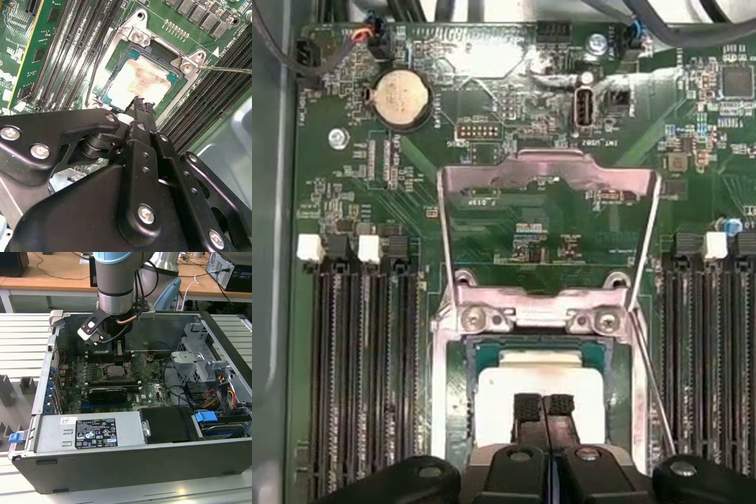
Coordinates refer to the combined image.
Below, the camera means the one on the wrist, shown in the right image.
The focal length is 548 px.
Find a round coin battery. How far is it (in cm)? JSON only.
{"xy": [403, 96], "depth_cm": 19.5}
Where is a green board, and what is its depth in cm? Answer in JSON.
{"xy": [351, 190], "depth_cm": 19.9}
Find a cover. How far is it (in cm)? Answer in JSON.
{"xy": [552, 164], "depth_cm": 19.6}
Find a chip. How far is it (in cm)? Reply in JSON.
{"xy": [537, 378], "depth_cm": 18.1}
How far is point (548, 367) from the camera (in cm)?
18.5
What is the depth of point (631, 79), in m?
0.200
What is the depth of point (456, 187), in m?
0.194
